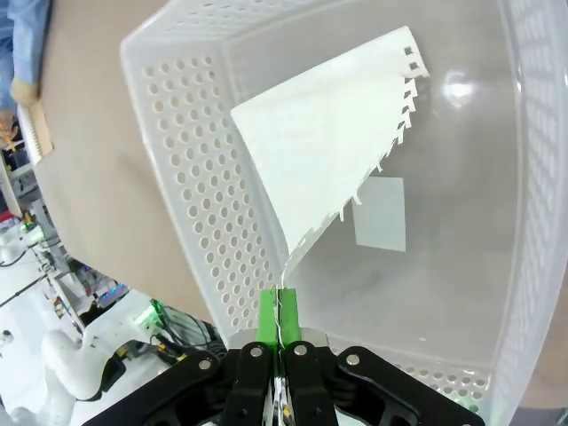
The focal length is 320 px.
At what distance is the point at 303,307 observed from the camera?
0.935 feet

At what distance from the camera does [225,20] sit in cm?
16.3

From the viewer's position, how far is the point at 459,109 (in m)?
0.143

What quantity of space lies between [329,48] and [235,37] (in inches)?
2.85

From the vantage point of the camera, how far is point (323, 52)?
171 mm

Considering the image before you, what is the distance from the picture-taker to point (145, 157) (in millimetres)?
331

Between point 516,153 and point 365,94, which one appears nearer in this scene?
point 516,153

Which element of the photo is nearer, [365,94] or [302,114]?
[365,94]

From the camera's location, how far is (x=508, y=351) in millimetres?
151

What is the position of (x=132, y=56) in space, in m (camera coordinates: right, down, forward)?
(-0.091, -0.098, 0.160)

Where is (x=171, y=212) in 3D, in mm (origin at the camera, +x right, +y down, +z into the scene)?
(-73, -5, 200)

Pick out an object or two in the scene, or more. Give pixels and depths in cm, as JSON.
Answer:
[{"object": "paper", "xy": [334, 159], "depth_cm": 19.2}, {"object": "small white label", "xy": [382, 213], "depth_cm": 19.7}, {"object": "basket floor", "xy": [461, 205], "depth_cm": 16.4}]

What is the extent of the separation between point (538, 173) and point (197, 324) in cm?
83.2

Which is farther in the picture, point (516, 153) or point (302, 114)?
point (302, 114)

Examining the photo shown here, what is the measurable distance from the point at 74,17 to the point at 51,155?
1.226 ft

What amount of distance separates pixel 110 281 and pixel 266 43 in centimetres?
325.5

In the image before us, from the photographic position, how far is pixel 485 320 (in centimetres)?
18.3

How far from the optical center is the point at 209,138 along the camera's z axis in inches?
8.44
